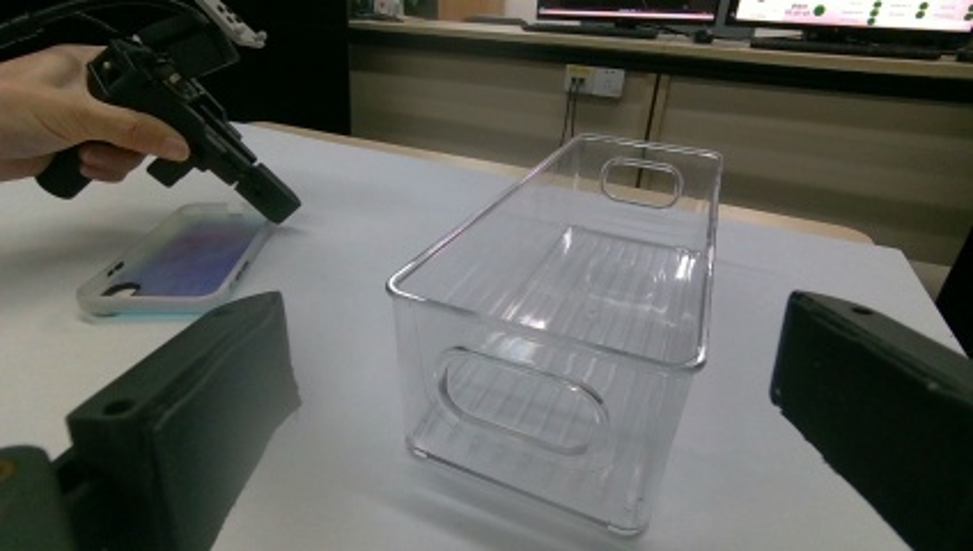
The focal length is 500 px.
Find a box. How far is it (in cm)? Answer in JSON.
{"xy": [551, 301], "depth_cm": 29.4}
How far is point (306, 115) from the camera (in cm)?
133.2
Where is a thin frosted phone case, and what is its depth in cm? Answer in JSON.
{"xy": [173, 276], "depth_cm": 30.1}
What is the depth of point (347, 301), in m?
0.289
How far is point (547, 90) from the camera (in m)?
1.510
